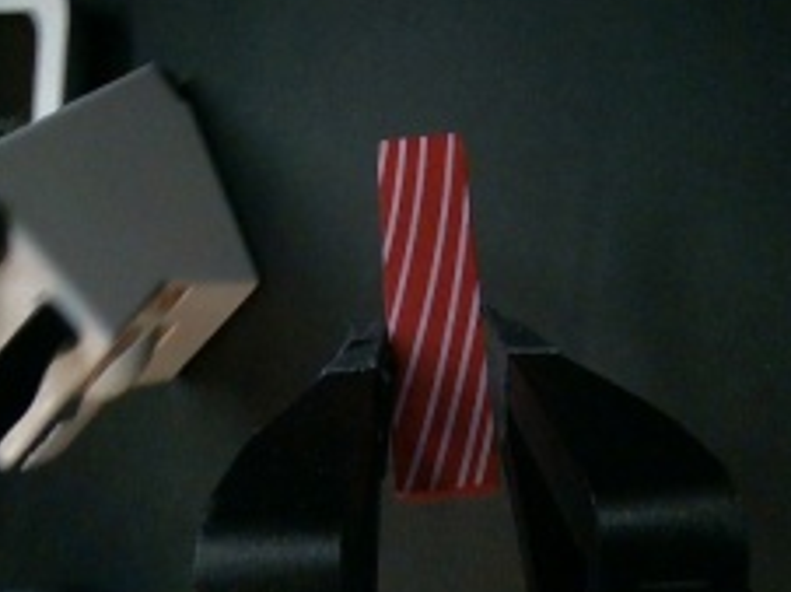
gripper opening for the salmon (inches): 1
